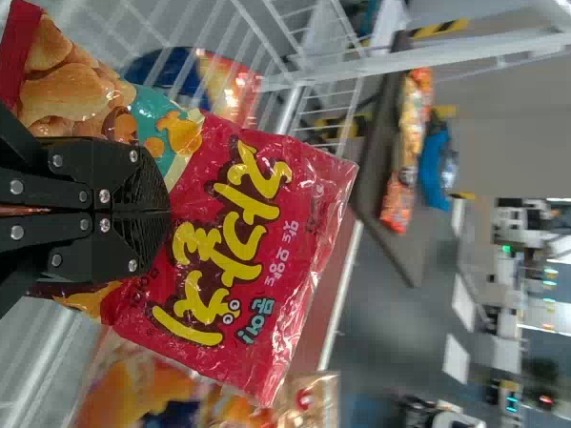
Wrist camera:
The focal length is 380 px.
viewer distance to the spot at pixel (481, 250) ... 19.6 feet.
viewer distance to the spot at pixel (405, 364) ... 12.1 feet.
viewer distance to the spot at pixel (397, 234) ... 4.4 feet.
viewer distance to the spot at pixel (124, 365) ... 0.9 feet.
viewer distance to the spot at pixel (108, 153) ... 0.4 feet.
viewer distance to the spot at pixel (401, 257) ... 4.6 feet.
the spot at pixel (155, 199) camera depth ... 0.5 feet.
